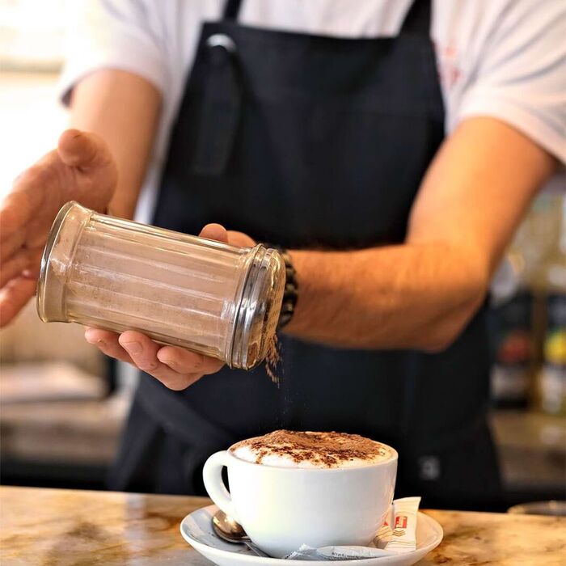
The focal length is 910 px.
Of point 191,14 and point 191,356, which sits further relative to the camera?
point 191,14

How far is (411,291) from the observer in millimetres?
1187

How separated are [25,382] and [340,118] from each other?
1.45 m

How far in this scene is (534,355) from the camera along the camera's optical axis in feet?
8.16

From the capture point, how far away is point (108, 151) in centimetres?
110

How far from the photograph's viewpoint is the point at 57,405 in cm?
240

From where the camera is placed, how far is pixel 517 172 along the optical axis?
1.37 m

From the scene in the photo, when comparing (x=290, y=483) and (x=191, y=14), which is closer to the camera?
(x=290, y=483)

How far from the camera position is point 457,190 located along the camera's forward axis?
133 centimetres

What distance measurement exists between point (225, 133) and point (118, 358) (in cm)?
72

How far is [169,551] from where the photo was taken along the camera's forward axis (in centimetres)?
81

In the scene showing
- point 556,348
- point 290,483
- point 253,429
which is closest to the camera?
point 290,483

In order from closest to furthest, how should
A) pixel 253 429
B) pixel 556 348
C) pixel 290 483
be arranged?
pixel 290 483, pixel 253 429, pixel 556 348

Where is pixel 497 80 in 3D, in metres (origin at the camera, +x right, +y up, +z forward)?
(0.33, 0.31, 1.38)

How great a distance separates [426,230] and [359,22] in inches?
14.8

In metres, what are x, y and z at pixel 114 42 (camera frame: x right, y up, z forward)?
(-0.26, 0.38, 1.43)

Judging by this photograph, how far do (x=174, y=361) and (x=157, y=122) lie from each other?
78 centimetres

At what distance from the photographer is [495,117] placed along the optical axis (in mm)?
1362

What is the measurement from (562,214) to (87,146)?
6.06 ft

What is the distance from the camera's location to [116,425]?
7.55 ft

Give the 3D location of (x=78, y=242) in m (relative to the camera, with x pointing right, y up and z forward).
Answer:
(-0.17, 0.03, 0.75)

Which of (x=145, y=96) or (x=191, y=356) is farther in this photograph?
(x=145, y=96)

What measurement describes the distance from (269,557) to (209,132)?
2.85ft
